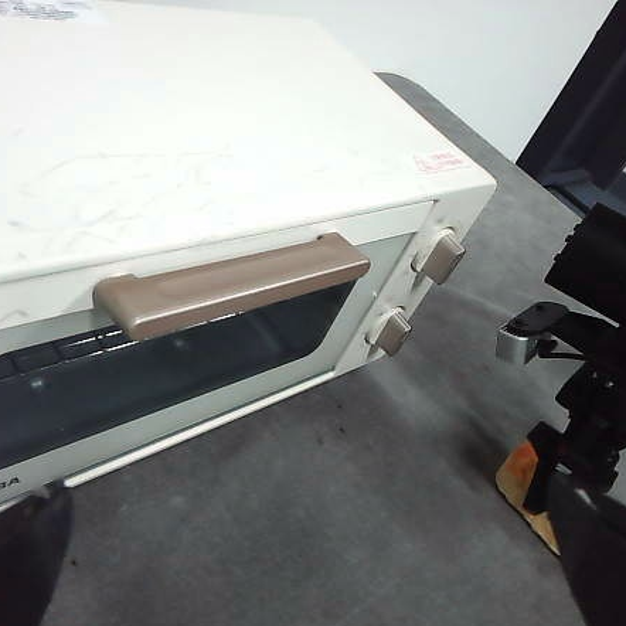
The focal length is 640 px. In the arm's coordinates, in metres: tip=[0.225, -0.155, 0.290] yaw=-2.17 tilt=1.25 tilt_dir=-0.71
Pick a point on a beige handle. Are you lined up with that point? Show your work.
Beige handle: at (155, 305)
Where the gripper would land if lowered straight down: below the image
Gap right in the image ≈ -0.044 m
Gap up in the image ≈ 0.126 m
Image right, in the arm's axes = (cos(yaw), sin(yaw)) = (cos(-2.17), sin(-2.17)) = (-0.564, -0.826)
Image up, in the arm's axes = (-sin(yaw), cos(yaw)) = (0.826, -0.564)
Move = gap right * image right + gap up * image up = -0.044 * (-0.564, -0.826) + 0.126 * (0.826, -0.564) = (0.129, -0.035) m
Target = tip + move = (0.225, -0.155) + (0.129, -0.035) = (0.354, -0.190) m
Distance to move = sqrt(0.129^2 + (-0.035)^2) = 0.134 m
Lined up (within 0.02 m)? 0.134 >= 0.02, so no
